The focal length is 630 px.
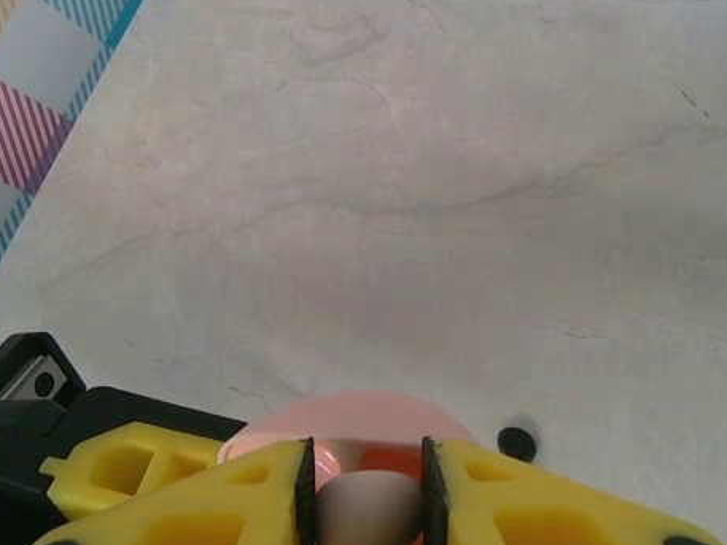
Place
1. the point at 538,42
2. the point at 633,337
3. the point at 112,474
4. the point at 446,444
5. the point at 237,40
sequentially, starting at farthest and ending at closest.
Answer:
the point at 237,40, the point at 538,42, the point at 633,337, the point at 112,474, the point at 446,444

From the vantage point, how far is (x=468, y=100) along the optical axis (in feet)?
1.104

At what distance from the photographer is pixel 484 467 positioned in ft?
0.266

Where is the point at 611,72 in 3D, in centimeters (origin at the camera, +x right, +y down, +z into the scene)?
(11.9, -9.7, 29.6)

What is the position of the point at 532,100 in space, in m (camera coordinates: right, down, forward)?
(0.086, -0.088, 0.315)

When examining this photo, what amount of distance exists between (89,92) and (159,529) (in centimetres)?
67.1

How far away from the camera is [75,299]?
48.4cm

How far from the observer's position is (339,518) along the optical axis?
86 mm

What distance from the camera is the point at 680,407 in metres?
0.237

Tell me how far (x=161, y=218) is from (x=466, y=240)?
248 millimetres

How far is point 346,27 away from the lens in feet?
1.351

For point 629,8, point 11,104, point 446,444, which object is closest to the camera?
point 446,444

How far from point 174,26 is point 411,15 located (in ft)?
0.851

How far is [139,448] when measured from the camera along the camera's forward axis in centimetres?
12.2

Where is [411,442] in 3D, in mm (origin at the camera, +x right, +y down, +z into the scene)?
(7, 26, 99)

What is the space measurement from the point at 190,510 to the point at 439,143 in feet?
0.956

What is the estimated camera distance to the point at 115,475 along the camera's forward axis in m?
0.120

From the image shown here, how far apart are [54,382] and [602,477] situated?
0.198 meters

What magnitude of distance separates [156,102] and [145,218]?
0.111 m

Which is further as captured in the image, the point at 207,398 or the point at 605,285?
the point at 207,398

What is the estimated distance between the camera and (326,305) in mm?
345

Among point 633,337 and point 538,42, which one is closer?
point 633,337

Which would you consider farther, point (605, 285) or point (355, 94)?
point (355, 94)
